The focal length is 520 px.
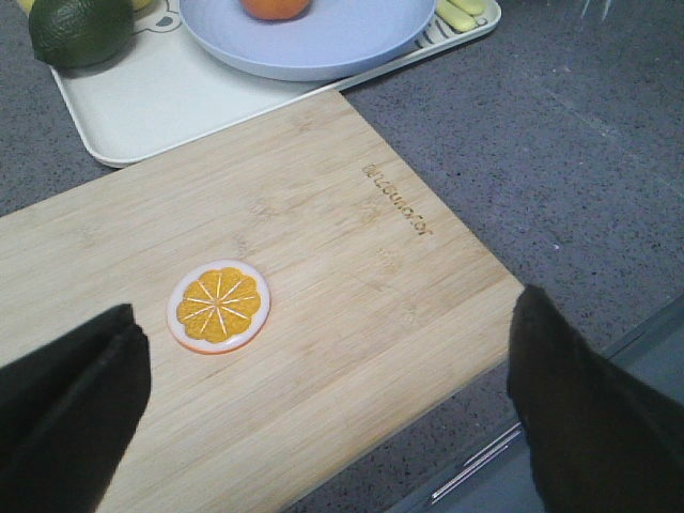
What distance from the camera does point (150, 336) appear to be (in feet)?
0.950

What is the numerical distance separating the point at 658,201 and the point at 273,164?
266 millimetres

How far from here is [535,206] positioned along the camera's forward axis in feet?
1.182

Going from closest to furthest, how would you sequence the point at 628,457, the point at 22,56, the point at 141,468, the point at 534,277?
the point at 628,457
the point at 141,468
the point at 534,277
the point at 22,56

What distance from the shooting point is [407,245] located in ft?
1.076

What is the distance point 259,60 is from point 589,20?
0.310 metres

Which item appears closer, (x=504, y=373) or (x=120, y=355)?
(x=120, y=355)

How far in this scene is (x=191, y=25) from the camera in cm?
45.4

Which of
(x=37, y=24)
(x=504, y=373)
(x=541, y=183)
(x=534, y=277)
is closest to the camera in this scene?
(x=504, y=373)

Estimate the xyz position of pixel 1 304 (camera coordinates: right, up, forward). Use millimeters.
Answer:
(-194, -40, 300)

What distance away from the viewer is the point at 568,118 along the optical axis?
0.413 meters

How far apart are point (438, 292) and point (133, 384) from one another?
23.4 centimetres

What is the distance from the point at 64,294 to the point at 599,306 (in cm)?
31.3

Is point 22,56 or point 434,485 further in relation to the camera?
point 22,56

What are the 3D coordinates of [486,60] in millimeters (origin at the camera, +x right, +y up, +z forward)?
(126, 151, 461)

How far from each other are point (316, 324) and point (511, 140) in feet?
0.701

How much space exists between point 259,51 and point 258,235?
212 millimetres

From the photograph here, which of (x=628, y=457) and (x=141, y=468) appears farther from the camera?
(x=141, y=468)

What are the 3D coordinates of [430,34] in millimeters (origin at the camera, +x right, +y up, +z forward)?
(79, 179, 475)

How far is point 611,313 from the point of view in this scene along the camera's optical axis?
31.1 centimetres

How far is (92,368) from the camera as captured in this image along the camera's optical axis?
8.1 centimetres

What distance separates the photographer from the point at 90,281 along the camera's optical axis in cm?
31.0

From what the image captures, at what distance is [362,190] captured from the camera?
1.162ft
